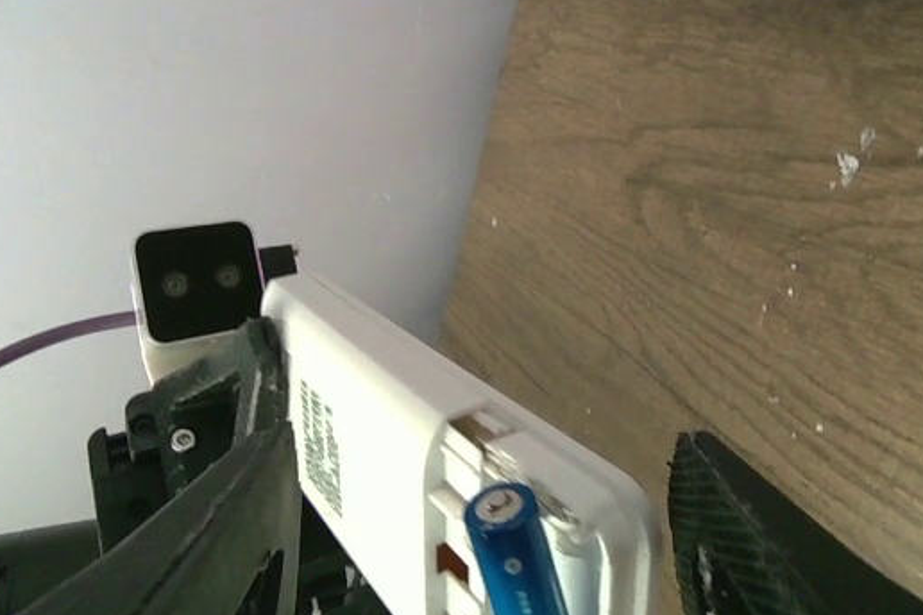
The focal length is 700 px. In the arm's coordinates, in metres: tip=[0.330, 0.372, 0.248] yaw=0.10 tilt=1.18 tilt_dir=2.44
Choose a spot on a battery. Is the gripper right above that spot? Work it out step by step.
Battery: at (501, 517)
Where the gripper would land: (535, 472)
Error right in the image ≈ 0.001 m
Error up in the image ≈ -0.005 m
Image right, in the arm's axes = (cos(yaw), sin(yaw)) = (cos(0.10), sin(0.10)) = (0.995, 0.100)
Image up, in the arm's axes = (-sin(yaw), cos(yaw)) = (-0.100, 0.995)
Move = error right × image right + error up × image up = 0.001 × (0.995, 0.100) + (-0.005) × (-0.100, 0.995) = (0.001, -0.005) m
Goal = tip + move = (0.330, 0.372) + (0.001, -0.005) = (0.331, 0.367) m
Distance to move = √(0.001² + (-0.005)²) = 0.005 m
Lined up (within 0.02 m)? 0.005 < 0.02, so yes
